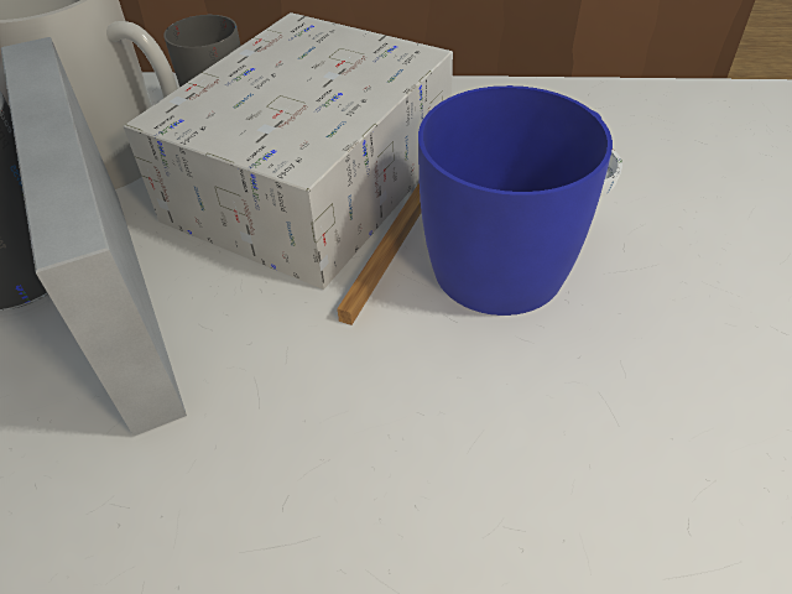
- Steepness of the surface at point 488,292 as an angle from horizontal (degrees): 80
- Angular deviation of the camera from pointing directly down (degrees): 43
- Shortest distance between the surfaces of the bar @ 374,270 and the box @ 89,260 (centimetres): 9
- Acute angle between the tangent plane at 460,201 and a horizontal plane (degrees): 90
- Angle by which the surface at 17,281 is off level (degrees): 90
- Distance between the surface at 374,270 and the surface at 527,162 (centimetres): 11
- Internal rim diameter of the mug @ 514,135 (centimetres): 9
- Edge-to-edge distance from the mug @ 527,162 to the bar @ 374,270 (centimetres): 2
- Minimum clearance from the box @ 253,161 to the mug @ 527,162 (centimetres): 3
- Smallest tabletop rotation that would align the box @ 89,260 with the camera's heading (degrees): 24
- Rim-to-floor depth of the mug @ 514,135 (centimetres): 9
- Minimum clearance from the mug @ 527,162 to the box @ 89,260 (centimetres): 14
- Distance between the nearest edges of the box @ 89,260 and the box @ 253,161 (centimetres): 2
